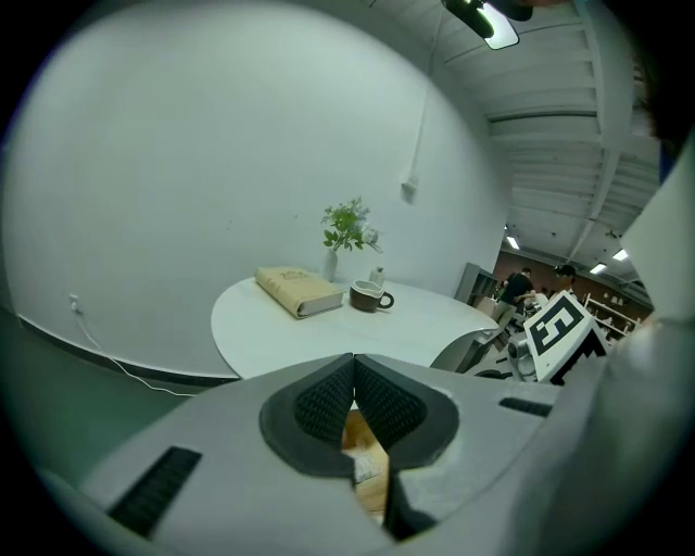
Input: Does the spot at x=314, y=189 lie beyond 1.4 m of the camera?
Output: no
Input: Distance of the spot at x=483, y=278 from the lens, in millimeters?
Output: 1414 mm
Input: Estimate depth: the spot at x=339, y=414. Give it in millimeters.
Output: 81 mm
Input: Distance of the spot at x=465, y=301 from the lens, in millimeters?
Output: 1334 mm
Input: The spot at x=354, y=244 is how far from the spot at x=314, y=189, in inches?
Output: 12 in
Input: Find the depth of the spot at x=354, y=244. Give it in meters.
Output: 0.57 m
